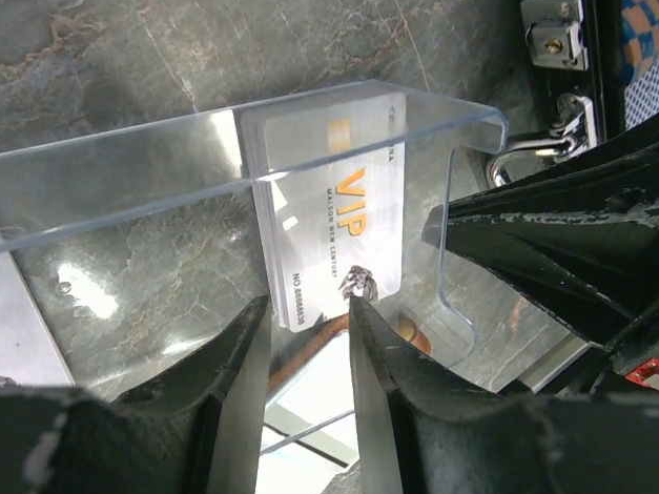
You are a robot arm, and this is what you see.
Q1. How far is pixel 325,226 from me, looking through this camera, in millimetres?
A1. About 171 mm.

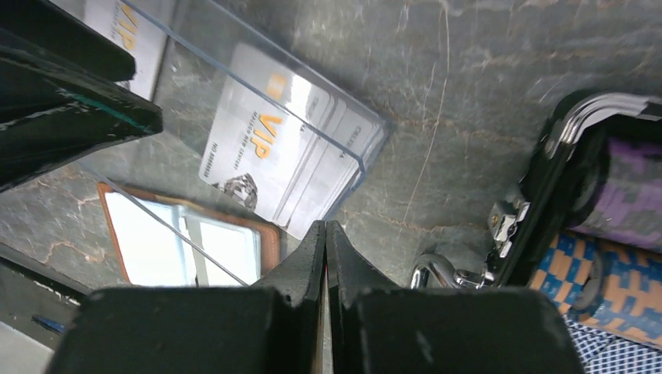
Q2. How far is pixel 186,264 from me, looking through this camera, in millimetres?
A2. About 260 mm.

